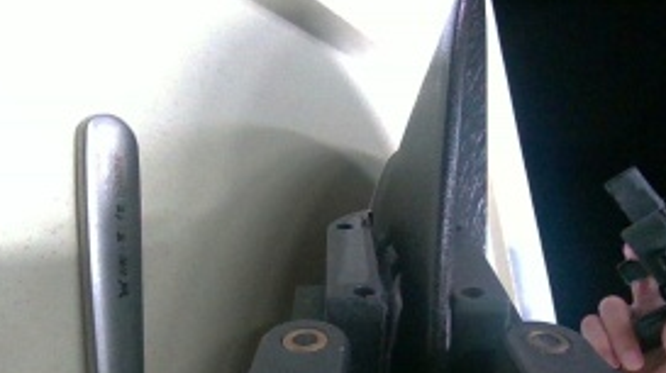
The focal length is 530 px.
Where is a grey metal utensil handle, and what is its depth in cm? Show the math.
Pixel: (106, 140)
Edges: (82, 266), (141, 264)
Size in pixels = sqrt((141 - 82)**2 + (266 - 264)**2) = 59 px
Physical size ~ 1.1 cm
Depth = focal length * physical size / size in pixels = 530 * 1.1 / 59 = 9.9 cm
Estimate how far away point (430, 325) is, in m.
0.08
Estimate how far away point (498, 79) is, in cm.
52.5
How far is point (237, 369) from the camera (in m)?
0.13
